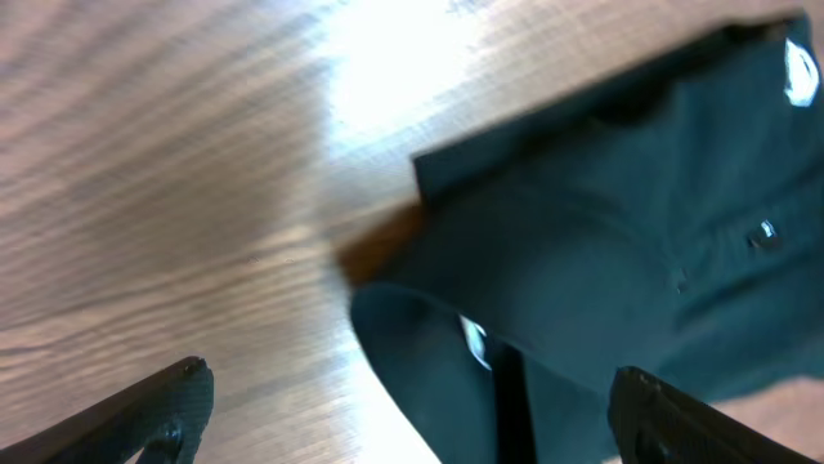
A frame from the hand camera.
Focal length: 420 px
Horizontally speaking, is the black garment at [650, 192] right of the tool tip? Answer yes or no.
yes

How much distance separates the camera from the black garment?
22cm

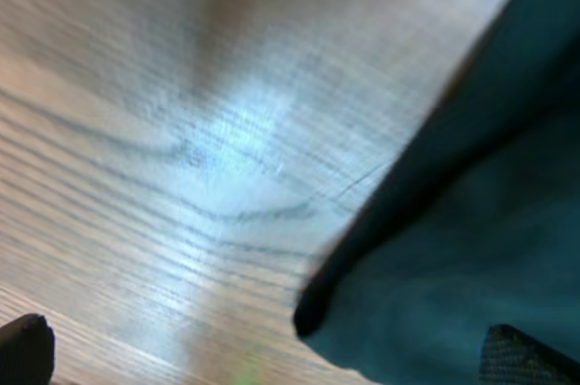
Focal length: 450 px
Horizontally speaking, is the black garment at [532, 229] right of the tool tip? Answer yes or no.
yes

How much distance separates the camera from the black garment?
12cm

